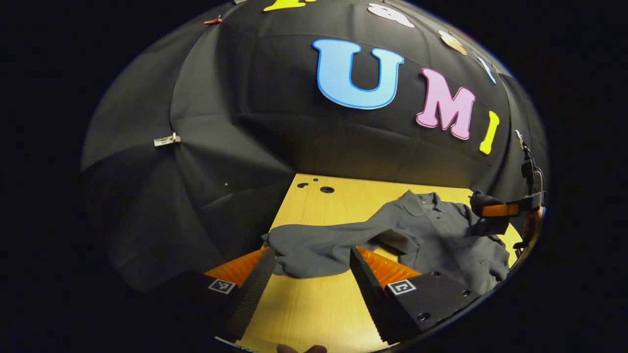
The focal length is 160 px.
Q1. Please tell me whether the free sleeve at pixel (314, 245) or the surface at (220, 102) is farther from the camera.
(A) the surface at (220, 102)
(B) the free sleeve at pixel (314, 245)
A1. (A)

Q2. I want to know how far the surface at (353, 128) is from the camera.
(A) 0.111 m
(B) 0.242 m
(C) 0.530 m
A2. (C)

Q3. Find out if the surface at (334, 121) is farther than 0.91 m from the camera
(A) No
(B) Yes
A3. (A)

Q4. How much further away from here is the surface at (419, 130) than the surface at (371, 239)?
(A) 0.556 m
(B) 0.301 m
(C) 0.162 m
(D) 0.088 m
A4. (C)

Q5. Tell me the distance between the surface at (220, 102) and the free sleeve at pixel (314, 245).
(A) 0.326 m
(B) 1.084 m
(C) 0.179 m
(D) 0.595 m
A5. (D)

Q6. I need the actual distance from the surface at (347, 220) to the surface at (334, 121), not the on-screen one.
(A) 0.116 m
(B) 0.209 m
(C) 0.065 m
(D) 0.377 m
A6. (D)

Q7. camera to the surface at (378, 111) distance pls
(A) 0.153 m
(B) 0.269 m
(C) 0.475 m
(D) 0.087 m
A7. (C)

